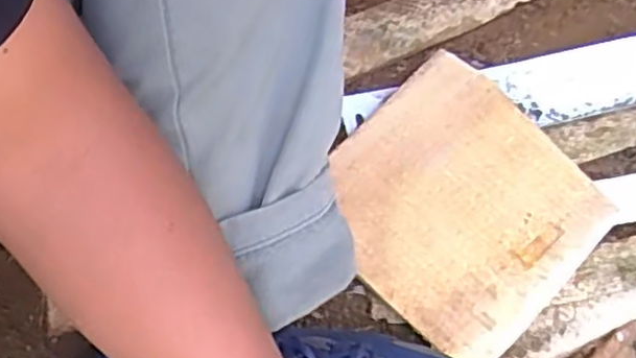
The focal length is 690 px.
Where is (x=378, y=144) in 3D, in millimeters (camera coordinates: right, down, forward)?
(46, -27, 549)

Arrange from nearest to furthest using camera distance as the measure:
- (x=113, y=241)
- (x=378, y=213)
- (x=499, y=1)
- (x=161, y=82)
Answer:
(x=113, y=241) → (x=161, y=82) → (x=378, y=213) → (x=499, y=1)

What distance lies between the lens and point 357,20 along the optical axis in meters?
0.603

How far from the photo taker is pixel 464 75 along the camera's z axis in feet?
1.898

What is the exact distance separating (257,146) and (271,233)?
4.9cm

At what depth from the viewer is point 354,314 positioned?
54.1cm

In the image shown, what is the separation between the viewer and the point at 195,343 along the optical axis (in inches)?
12.17

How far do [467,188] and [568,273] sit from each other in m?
0.097

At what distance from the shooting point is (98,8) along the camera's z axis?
0.323m

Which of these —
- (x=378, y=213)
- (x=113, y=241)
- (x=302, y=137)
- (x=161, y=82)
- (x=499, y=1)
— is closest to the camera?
(x=113, y=241)

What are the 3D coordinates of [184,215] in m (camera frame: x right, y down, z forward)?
(-0.060, 0.016, 0.306)

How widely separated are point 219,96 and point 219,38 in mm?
29

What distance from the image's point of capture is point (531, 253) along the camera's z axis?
54.7 cm

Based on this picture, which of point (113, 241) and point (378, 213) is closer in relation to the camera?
point (113, 241)

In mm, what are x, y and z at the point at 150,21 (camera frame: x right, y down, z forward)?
(-78, -74, 314)

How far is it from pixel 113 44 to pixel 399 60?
327mm

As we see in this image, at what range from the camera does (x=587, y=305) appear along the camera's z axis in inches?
21.81

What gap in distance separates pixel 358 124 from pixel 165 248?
0.297 meters

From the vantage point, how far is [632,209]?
0.589 meters

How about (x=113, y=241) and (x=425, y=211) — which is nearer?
(x=113, y=241)

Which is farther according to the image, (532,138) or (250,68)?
(532,138)

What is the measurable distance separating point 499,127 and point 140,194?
0.361m

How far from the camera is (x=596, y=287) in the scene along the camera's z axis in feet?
1.829
